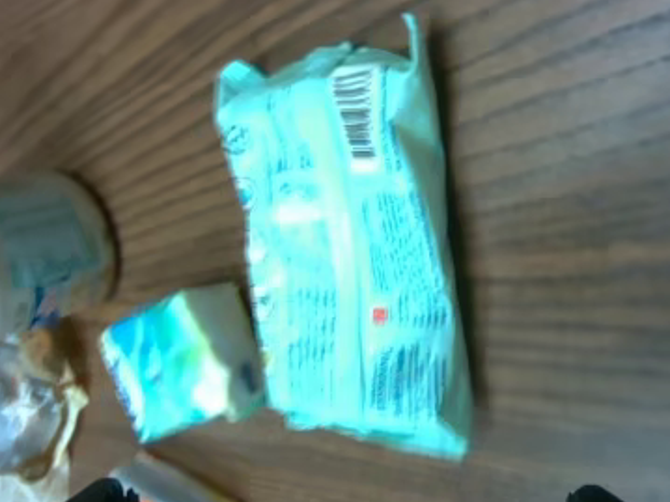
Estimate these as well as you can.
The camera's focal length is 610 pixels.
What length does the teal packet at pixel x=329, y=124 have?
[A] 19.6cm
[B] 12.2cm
[B] 12.2cm
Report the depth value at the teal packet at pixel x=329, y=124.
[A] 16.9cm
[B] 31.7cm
[A] 16.9cm
